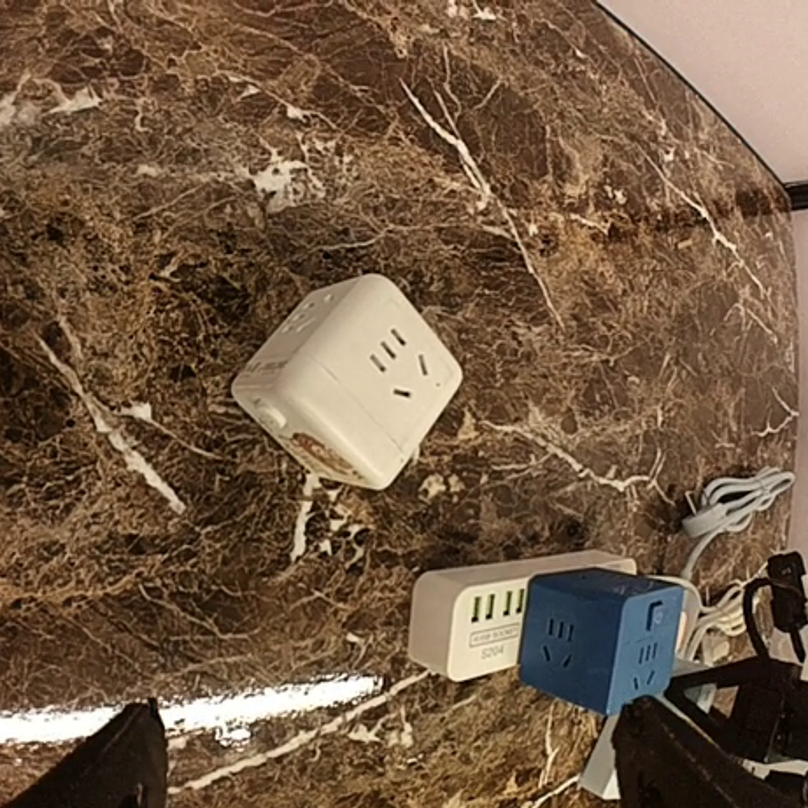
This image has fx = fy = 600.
With y measured upward from the image's bottom edge, is the y of the white rectangular power strip at 467,609 greater than the y of the white cube socket at 354,375?
=> no
Would a line sliding down from the top of the photo reach the white cube socket at 354,375 before the white rectangular power strip at 467,609?
=> yes
